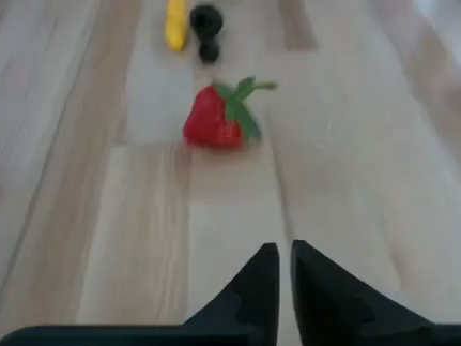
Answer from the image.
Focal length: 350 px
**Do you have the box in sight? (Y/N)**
N

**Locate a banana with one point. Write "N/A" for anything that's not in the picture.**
(177, 25)

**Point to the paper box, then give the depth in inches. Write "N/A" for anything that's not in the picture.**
N/A

